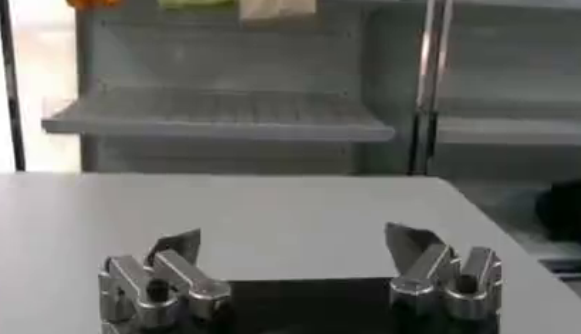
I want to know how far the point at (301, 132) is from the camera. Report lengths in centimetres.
Looking through the camera, the point at (301, 132) is about 121.6cm away.
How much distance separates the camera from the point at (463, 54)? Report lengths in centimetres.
The camera is separated from the point at (463, 54) by 156.3cm.
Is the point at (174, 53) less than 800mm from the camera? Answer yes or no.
no
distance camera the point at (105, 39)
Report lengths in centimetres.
From the viewpoint of this photo, the point at (105, 39) is 146.6cm away.
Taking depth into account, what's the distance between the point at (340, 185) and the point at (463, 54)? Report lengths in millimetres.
The segment joining the point at (340, 185) and the point at (463, 54) has a length of 1100mm.
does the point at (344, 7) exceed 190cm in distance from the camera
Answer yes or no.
no
